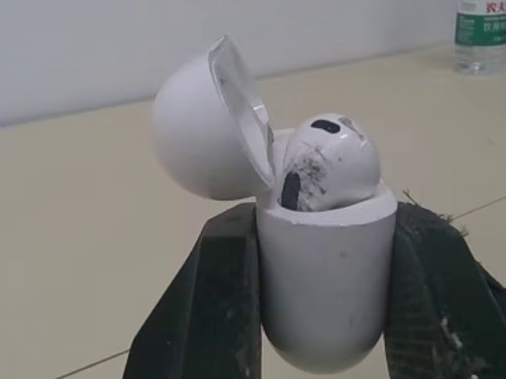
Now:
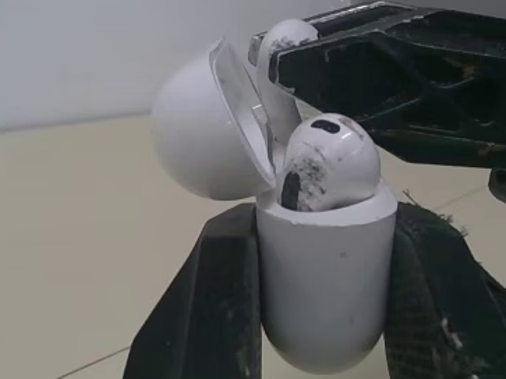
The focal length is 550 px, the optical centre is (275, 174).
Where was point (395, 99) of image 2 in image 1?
moved
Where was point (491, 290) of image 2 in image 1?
on the gripper
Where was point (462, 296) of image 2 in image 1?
on the gripper
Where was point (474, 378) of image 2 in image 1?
on the gripper
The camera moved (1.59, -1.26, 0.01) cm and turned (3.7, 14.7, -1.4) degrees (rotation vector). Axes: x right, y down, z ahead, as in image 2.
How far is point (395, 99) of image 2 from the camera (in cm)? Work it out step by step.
Match in image 1: it moved, so can't triangulate
Estimated depth ≈ 8.9 cm
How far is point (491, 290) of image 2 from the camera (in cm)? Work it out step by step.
Match in image 1: it moves with the camera, so can't triangulate
Estimated depth ≈ 6.7 cm
